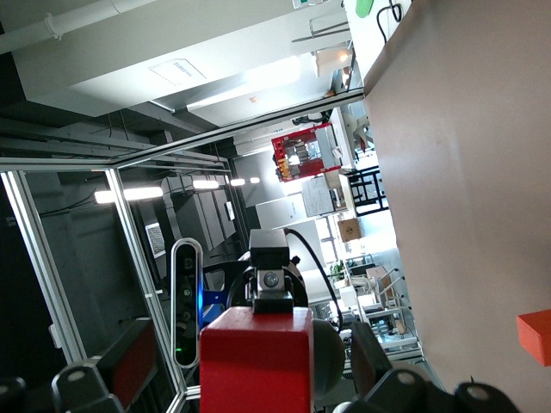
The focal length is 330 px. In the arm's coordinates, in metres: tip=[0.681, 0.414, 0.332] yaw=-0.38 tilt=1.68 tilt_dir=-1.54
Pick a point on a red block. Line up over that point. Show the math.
Red block: pixel (256, 362)
Where the gripper would land: (272, 325)
Gap right in the image ~ 0.000 m
Gap up in the image ~ 0.018 m, ignoring height (the point only appears below the landing spot because of the viewpoint)
Image right, in the arm's axes = (cos(yaw), sin(yaw)) = (cos(-0.38), sin(-0.38)) = (0.929, -0.371)
Image up, in the arm's axes = (-sin(yaw), cos(yaw)) = (0.371, 0.929)
Move = gap right * image right + gap up * image up = 0.000 * (0.929, -0.371) + 0.018 * (0.371, 0.929) = (0.007, 0.017) m
New position = tip + move = (0.681, 0.414) + (0.007, 0.017) = (0.688, 0.431) m
Distance to move = sqrt(0.007**2 + 0.017**2) = 0.018 m
Lined up before the move (within 0.02 m)? 0.018 < 0.02, so yes
